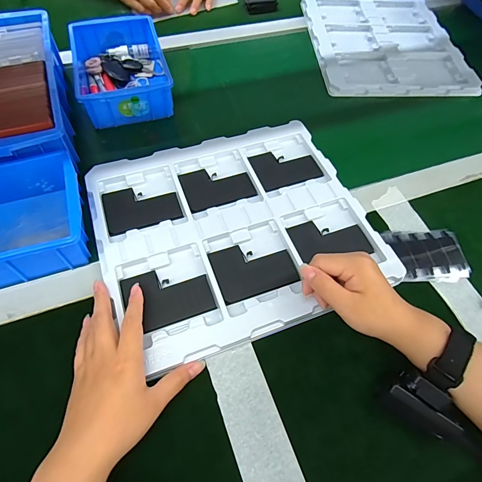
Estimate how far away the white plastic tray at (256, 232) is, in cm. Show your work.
Edge pixels: (102, 281), (346, 187)
Real span: about 32.5 cm
Span in pixels = sqrt((346 - 102)^2 + (281 - 187)^2) = 261 px
Focal length: about 340 px
Depth = focal length * real span / span in pixels = 340 * 32.5 / 261 = 42.3 cm
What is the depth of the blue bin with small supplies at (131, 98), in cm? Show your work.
Edge pixels: (120, 16), (120, 126)
Real span: about 17.6 cm
Span in pixels = 126 - 16 = 110 px
Depth = focal length * real span / span in pixels = 340 * 17.6 / 110 = 54.4 cm
